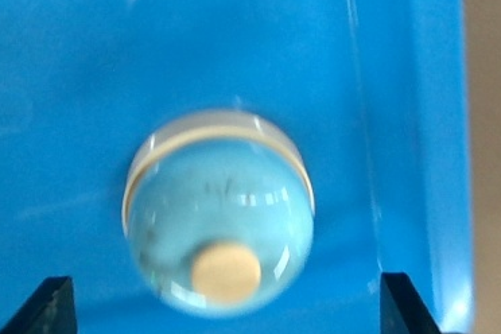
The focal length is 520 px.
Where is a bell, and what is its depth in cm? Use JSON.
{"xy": [220, 208], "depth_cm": 14.5}
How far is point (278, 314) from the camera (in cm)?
20.2
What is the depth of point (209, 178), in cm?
14.8
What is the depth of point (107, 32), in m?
0.161
